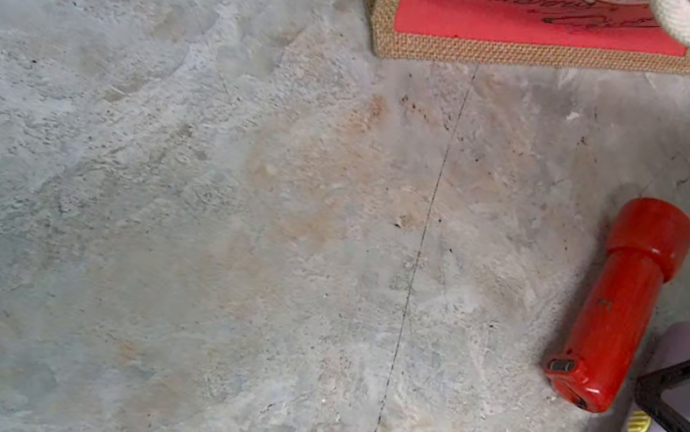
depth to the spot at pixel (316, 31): 34 cm
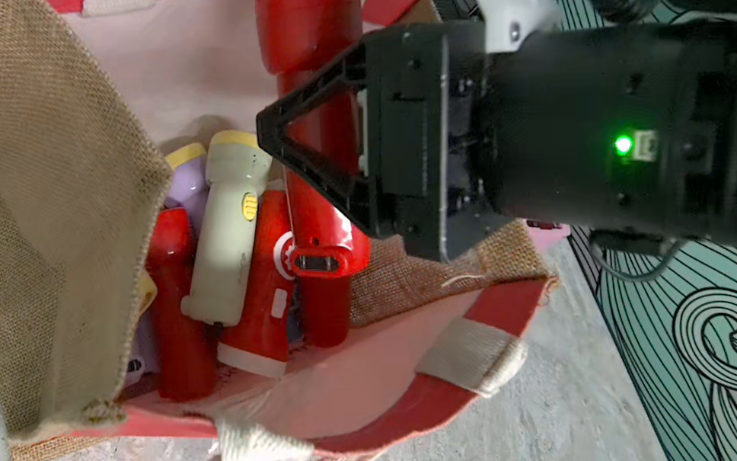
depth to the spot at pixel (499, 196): 18 cm
